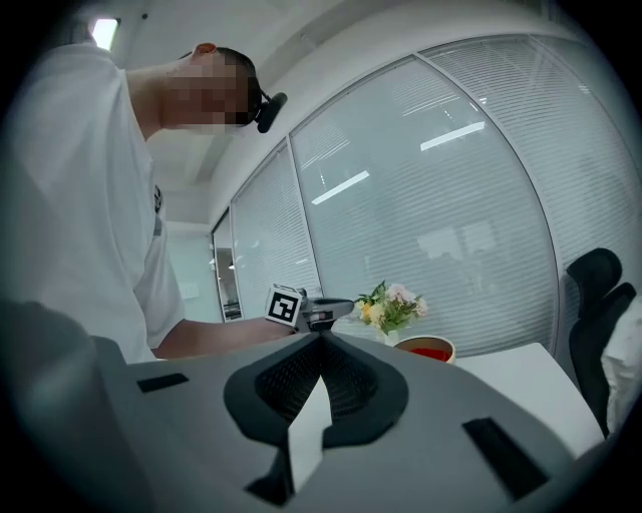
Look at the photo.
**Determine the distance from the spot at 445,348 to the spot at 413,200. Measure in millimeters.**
534mm.

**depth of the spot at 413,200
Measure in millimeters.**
542mm.

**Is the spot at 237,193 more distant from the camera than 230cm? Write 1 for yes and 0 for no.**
0

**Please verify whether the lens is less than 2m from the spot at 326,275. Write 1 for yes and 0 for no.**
1

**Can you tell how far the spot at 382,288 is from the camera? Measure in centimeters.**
49.6cm.

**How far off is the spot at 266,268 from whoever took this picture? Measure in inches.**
44.8in.

